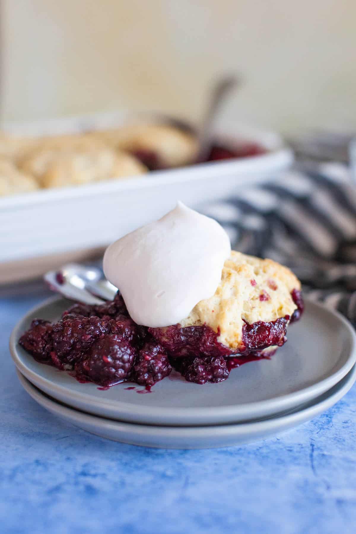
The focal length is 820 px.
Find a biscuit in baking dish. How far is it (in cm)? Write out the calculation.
Location: (80, 165)
Opposite edges: (22, 168), (143, 165)
Span in pixels = √((143 − 22)² + (168 − 165)²) = 121 px
True span ≈ 8.4 cm
Depth = focal length × true span ÷ span in pixels = 820 × 8.4 ÷ 121 = 56.9 cm
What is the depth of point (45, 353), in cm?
35.2
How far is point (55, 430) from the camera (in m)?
0.342
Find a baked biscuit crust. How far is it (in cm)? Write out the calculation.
Location: (245, 298)
Opposite edges: (181, 326), (290, 271)
Span in pixels = √((290 − 181)² + (326 − 271)²) = 122 px
True span ≈ 5.3 cm
Depth = focal length × true span ÷ span in pixels = 820 × 5.3 ÷ 122 = 35.6 cm
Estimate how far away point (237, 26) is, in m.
0.873
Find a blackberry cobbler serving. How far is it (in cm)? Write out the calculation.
Location: (173, 309)
Opposite edges: (23, 346), (295, 277)
Span in pixels = √((295 − 23)² + (346 − 277)²) = 281 px
True span ≈ 11.8 cm
Depth = focal length × true span ÷ span in pixels = 820 × 11.8 ÷ 281 = 34.4 cm
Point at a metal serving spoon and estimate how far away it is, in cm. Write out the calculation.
Location: (213, 111)
Opposite edges: (197, 160), (229, 74)
Span in pixels = √((229 − 197)² + (160 − 74)²) = 92 px
True span ≈ 7.2 cm
Depth = focal length × true span ÷ span in pixels = 820 × 7.2 ÷ 92 = 64.2 cm
